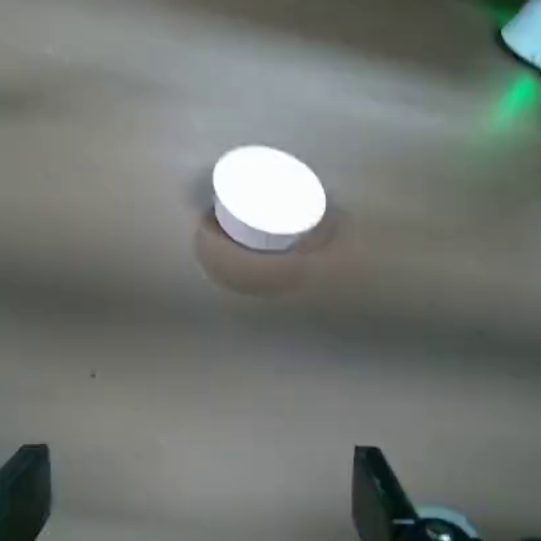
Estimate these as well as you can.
Must the jaws be moved left so they line up with the bowl at x=266, y=197? (Y/N)
N.
How far is it, along the gripper's heading, from the fingertips to the bowl at x=266, y=197?
37.9 cm.
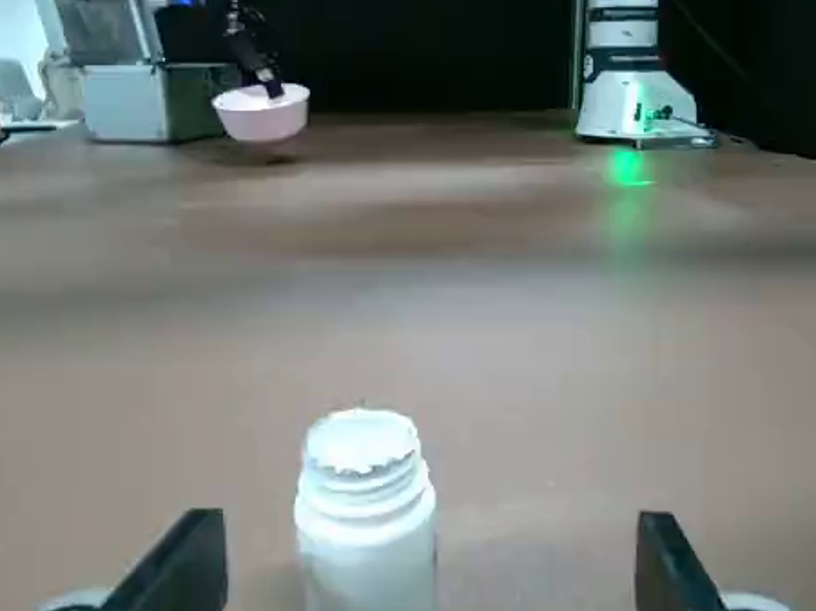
Must the jaws be moved left so they line up with the vitamin box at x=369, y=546? (Y/N)
Y.
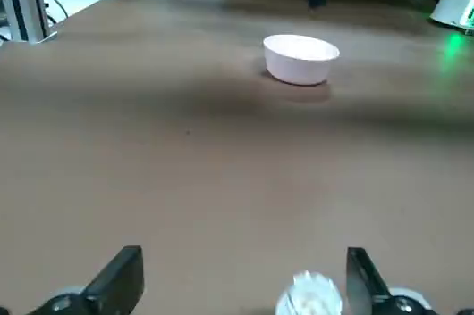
Must the jaws be moved left so they line up with the vitamin box at x=308, y=313? (Y/N)
N.
